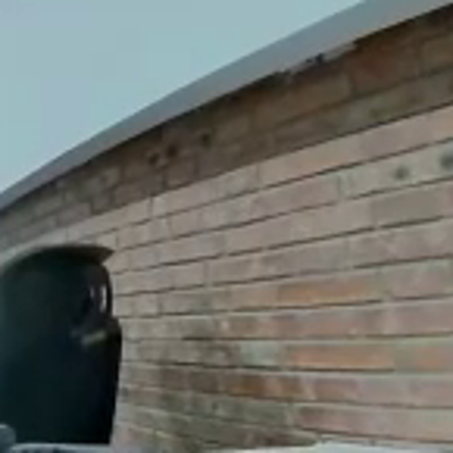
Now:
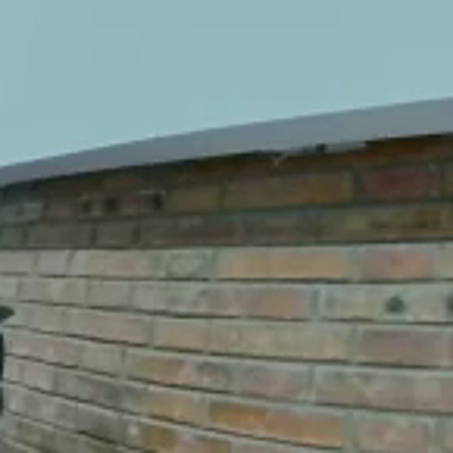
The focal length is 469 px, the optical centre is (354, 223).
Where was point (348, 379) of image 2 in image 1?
[375, 242]
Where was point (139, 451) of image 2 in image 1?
[231, 340]
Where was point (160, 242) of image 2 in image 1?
[215, 170]
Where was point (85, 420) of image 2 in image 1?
[188, 327]
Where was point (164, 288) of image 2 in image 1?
[225, 207]
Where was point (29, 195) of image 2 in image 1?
[107, 164]
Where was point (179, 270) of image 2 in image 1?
[233, 188]
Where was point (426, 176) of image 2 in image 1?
[406, 60]
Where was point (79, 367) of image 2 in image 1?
[175, 288]
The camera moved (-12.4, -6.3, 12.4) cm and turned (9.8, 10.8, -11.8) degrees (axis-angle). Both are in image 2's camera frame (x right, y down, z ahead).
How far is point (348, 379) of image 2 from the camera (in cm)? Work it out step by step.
Match in image 1: (375, 242)
Lens distortion: too large to triangulate
Depth by eye ≈ 64.0 cm
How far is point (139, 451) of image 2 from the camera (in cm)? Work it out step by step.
Match in image 1: (231, 340)
Lens distortion: too large to triangulate
Depth by eye ≈ 72.2 cm
